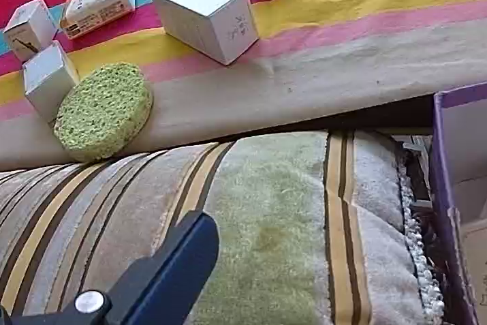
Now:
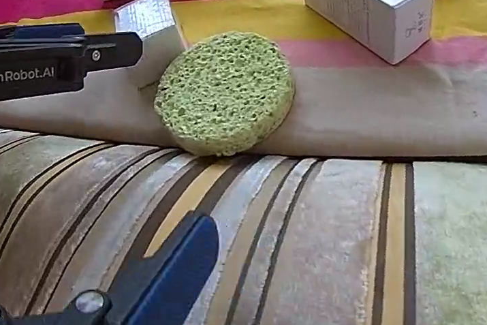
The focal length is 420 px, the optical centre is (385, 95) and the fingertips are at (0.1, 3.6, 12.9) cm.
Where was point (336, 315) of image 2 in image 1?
[139, 244]
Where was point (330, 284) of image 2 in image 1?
[140, 224]
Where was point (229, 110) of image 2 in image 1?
[102, 122]
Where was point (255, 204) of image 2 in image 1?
[108, 183]
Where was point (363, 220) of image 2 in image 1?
[175, 180]
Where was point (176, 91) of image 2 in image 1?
[68, 117]
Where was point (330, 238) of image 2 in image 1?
[149, 195]
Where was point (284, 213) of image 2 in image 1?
[124, 185]
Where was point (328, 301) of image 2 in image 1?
[136, 235]
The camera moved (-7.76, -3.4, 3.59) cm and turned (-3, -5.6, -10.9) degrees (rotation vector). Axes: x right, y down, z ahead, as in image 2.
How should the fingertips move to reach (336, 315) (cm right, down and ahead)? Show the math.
Same point in image 1: (139, 244)
Lens distortion: too large to triangulate
Depth by eye: about 11.4 cm
Right of the camera: about -1.5 cm
Down from the camera: about 6.7 cm
From the fingertips = (right, down, depth) - fingertips = (-1.5, 6.7, 11.4) - (0.1, 3.6, 12.9) = (-1.6, 3.1, -1.5) cm
Would the fingertips close on that exact spot? no
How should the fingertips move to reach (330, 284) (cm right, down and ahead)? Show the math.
Same point in image 1: (140, 224)
Lens distortion: too large to triangulate
Depth by eye: about 12.4 cm
Right of the camera: about -1.8 cm
Down from the camera: about 6.1 cm
From the fingertips = (right, down, depth) - fingertips = (-1.8, 6.1, 12.4) - (0.1, 3.6, 12.9) = (-1.9, 2.5, -0.5) cm
Would the fingertips close on that exact spot? no
